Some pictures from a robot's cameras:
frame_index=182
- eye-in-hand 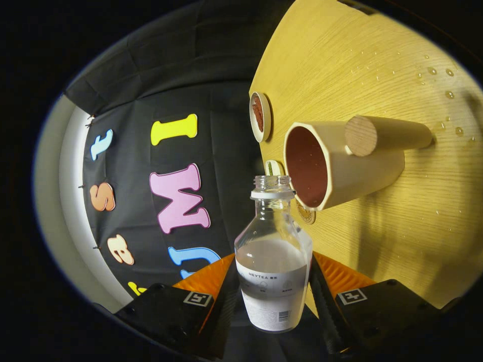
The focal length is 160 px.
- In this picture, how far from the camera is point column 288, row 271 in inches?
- The image puts point column 288, row 271 at a depth of 3.2 inches.
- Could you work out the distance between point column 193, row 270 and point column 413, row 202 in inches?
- A string stretched from point column 193, row 270 to point column 413, row 202 would measure 37.9 inches.
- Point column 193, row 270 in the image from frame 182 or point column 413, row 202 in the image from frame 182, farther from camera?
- Looking at point column 193, row 270 in the image from frame 182 and point column 413, row 202 in the image from frame 182, the one further back is point column 193, row 270 in the image from frame 182.
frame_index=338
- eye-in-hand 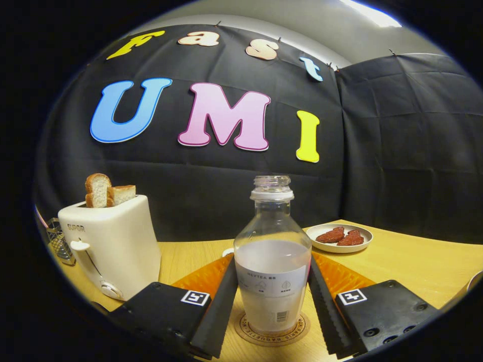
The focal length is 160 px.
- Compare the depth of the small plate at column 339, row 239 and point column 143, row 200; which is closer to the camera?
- Out of the small plate at column 339, row 239 and point column 143, row 200, closest to the camera is point column 143, row 200.
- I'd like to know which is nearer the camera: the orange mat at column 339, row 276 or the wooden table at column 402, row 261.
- When the orange mat at column 339, row 276 and the wooden table at column 402, row 261 are compared by distance to the camera, the closer is the orange mat.
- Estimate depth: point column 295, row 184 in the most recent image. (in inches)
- Along the camera's viewing axis, point column 295, row 184 in the most recent image is 27.5 inches out.
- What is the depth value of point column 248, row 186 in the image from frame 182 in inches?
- The estimated depth of point column 248, row 186 in the image from frame 182 from the camera is 32.0 inches.
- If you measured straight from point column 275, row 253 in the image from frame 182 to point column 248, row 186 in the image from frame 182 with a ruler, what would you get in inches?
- A string stretched from point column 275, row 253 in the image from frame 182 to point column 248, row 186 in the image from frame 182 would measure 28.5 inches.
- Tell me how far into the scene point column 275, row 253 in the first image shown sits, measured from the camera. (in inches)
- Point column 275, row 253 in the first image shown has a depth from the camera of 3.5 inches.
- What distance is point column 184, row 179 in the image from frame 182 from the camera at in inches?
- Point column 184, row 179 in the image from frame 182 lies at roughly 31.7 inches from the camera.
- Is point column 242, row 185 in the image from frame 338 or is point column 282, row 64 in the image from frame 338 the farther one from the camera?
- Between point column 282, row 64 in the image from frame 338 and point column 242, row 185 in the image from frame 338, the one that lies farther from the camera is point column 282, row 64 in the image from frame 338.
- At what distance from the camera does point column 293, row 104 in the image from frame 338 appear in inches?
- Point column 293, row 104 in the image from frame 338 appears at a camera distance of 27.9 inches.
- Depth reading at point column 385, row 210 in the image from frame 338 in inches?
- In camera coordinates, point column 385, row 210 in the image from frame 338 has a depth of 26.9 inches.
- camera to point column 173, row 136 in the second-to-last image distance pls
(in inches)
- The distance from the camera to point column 173, row 136 in the second-to-last image is 32.8 inches.
